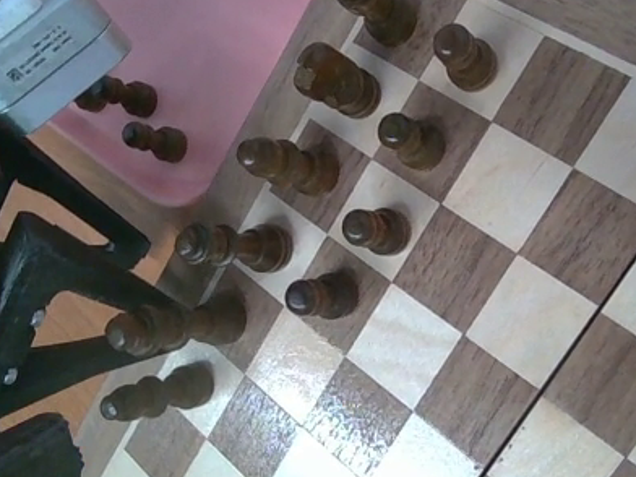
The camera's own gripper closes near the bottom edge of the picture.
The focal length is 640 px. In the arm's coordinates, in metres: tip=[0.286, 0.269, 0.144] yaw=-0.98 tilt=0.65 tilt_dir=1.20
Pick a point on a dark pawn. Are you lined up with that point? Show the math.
Dark pawn: at (469, 59)
Spot straight below the gripper: (531, 374)
Offset right in the image ≈ -0.013 m
Offset up in the image ≈ 0.092 m
Image right, in the arm's axes = (cos(yaw), sin(yaw)) = (cos(-0.98), sin(-0.98)) = (0.557, -0.830)
Image up, in the arm's axes = (-sin(yaw), cos(yaw)) = (0.830, 0.557)
Move = offset right · image right + offset up · image up = -0.013 · (0.557, -0.830) + 0.092 · (0.830, 0.557) = (0.069, 0.062) m
New position = tip + move = (0.286, 0.269) + (0.069, 0.062) = (0.355, 0.331) m
Length of the move = √(0.069² + 0.062²) = 0.093 m
Lined up (within 0.02 m)? 0.093 ≥ 0.02, so no
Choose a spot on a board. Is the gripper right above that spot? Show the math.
Board: at (631, 279)
Spot straight below the gripper: (531, 374)
Offset right in the image ≈ 0.029 m
Offset up in the image ≈ 0.029 m
Image right, in the arm's axes = (cos(yaw), sin(yaw)) = (cos(-0.98), sin(-0.98)) = (0.557, -0.830)
Image up, in the arm's axes = (-sin(yaw), cos(yaw)) = (0.830, 0.557)
Move = offset right · image right + offset up · image up = 0.029 · (0.557, -0.830) + 0.029 · (0.830, 0.557) = (0.040, -0.008) m
New position = tip + move = (0.286, 0.269) + (0.040, -0.008) = (0.326, 0.261) m
Length of the move = √(0.040² + (-0.008)²) = 0.041 m
Lined up (within 0.02 m)? 0.041 ≥ 0.02, so no
